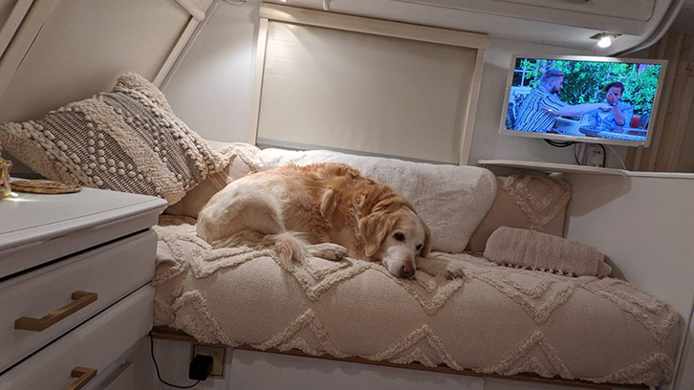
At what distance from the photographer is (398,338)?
4.20 feet

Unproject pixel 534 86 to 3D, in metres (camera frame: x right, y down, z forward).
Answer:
(1.12, -0.65, 2.20)

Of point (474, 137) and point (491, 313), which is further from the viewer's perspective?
point (474, 137)

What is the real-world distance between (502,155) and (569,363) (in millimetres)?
1432

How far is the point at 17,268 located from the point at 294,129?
1.70m

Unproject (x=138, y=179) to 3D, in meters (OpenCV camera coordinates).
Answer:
(-0.91, -0.07, 1.61)

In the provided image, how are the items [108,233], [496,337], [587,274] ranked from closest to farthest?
[108,233], [496,337], [587,274]

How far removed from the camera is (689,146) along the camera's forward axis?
2.35m

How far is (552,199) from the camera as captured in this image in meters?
2.07

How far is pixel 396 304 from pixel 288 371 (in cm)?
45

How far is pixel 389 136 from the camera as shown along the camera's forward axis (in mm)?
2334

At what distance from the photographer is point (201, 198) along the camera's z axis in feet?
6.54

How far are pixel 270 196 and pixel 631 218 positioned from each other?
164cm

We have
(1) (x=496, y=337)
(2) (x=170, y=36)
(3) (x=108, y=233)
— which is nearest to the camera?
(3) (x=108, y=233)

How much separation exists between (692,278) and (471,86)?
1461mm

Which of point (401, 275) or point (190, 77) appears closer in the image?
point (401, 275)

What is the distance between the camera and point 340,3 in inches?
81.6

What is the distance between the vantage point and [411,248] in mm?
1489

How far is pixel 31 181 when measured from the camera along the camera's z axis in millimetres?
1140

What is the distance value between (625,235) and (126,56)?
260cm

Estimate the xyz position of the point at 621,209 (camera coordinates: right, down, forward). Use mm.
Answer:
(1309, 71, 1756)

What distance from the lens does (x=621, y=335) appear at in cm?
130

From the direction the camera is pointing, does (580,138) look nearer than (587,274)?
No
